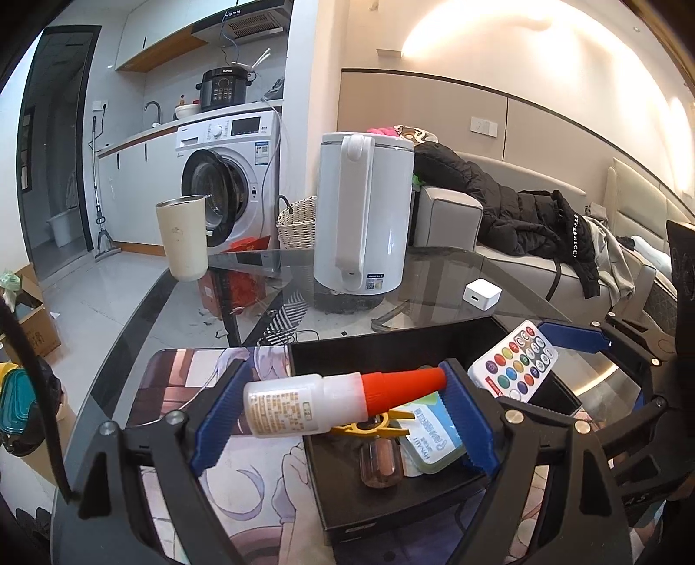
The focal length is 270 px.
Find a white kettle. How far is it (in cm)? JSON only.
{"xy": [365, 171], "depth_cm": 25.5}
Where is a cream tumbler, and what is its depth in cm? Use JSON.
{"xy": [179, 216], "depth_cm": 32.3}
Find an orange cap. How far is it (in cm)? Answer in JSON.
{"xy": [387, 391], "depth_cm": 9.7}
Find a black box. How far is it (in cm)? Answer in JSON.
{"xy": [353, 510], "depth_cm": 12.6}
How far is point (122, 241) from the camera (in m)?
1.553
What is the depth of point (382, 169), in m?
0.307
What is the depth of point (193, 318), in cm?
29.9
